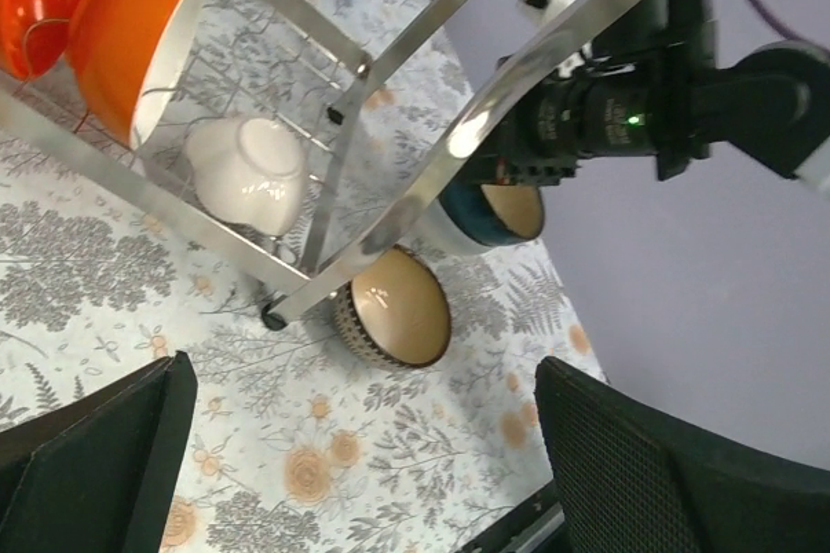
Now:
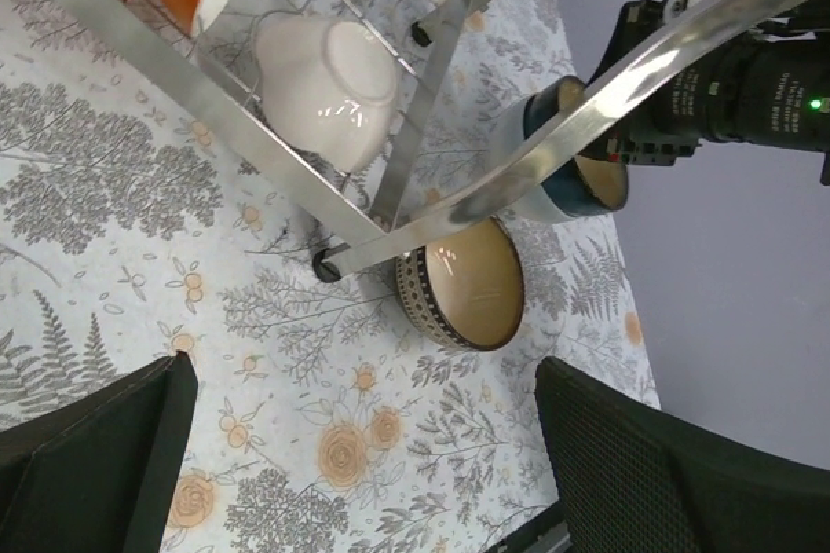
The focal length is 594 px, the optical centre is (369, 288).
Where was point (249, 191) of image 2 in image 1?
[198, 264]
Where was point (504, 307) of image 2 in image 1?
[433, 329]
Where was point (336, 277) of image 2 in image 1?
[283, 324]
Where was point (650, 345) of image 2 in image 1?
[599, 353]
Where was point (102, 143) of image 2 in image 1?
[71, 241]
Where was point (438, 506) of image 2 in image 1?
[404, 514]
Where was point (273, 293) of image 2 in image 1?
[228, 344]
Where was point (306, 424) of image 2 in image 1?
[270, 451]
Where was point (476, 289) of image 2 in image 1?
[409, 319]
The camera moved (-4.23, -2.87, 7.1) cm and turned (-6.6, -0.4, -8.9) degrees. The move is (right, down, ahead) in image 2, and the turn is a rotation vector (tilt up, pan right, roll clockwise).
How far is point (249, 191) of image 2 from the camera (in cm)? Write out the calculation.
Match in image 1: (198, 264)
Lens distortion: small
With the camera's turn undone = (198, 264) rotated by (6.6, 0.4, 8.9) degrees = (211, 169)
Shift in x = 211 - 249 = -38 px
Pixels from centre = 211 - 369 = -158 px
Depth = (focal length * move right - pixels from centre * move ahead) / shift = (594 * (-4.23) - (-158) * 7.1) / (-38) = (-2512.62 - (-1121.8)) / (-38) = -1390.82 / (-38) = 36.6 cm
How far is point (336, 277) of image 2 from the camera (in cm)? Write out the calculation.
Match in image 1: (283, 324)
Lens distortion: small
With the camera's turn undone = (283, 324) rotated by (6.6, 0.4, 8.9) degrees = (288, 242)
Shift in x = 288 - 336 = -48 px
Pixels from centre = 288 - 369 = -81 px
Depth = (focal length * move right - pixels from centre * move ahead) / shift = (594 * (-4.23) - (-81) * 7.1) / (-48) = (-2512.62 - (-575.1)) / (-48) = -1937.52 / (-48) = 40.4 cm
